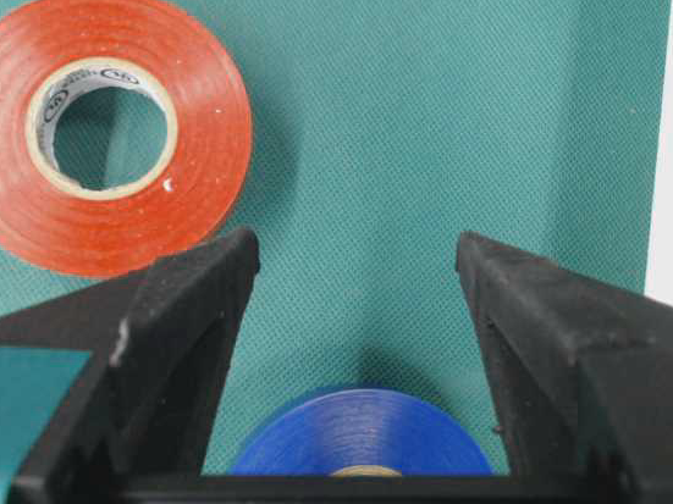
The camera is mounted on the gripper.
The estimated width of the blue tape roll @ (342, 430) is 1.9 cm.
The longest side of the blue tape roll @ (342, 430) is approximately 5.3 cm.
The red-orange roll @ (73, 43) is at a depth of 19.9 cm.
